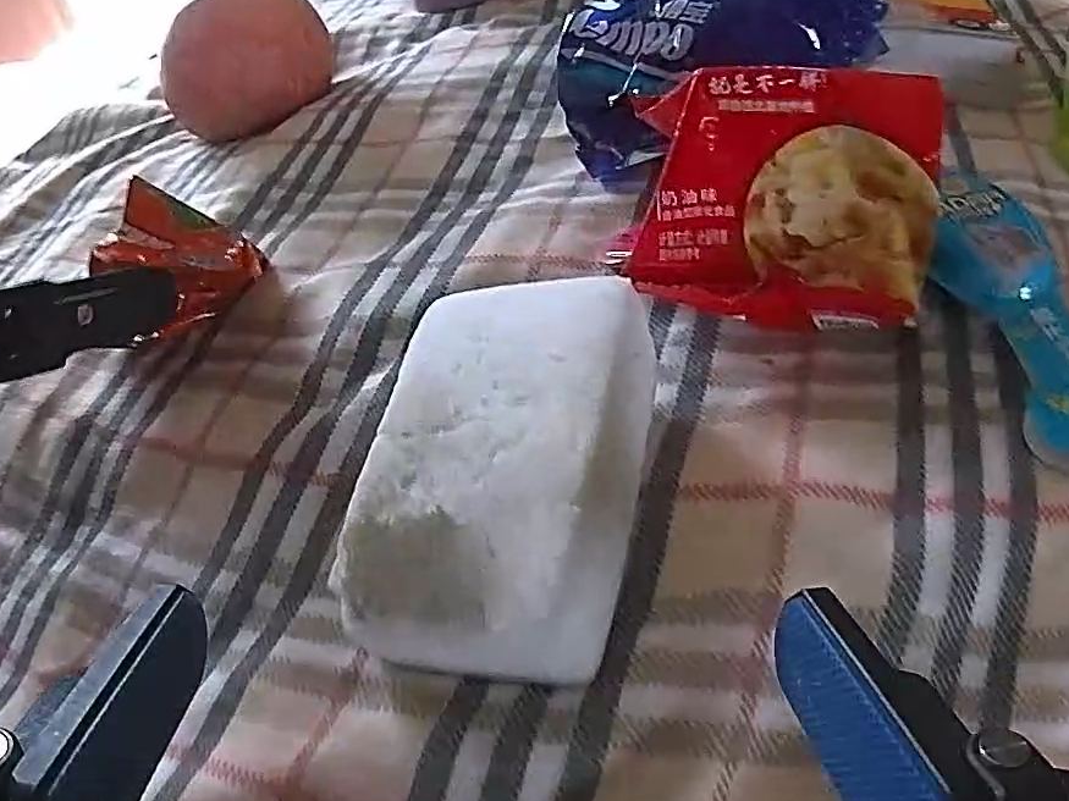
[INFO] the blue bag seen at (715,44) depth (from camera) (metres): 0.20
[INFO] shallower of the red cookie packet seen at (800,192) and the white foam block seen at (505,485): white foam block
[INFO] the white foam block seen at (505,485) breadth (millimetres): 53
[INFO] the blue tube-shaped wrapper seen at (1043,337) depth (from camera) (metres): 0.14
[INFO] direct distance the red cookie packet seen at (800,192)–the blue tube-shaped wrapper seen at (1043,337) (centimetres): 7
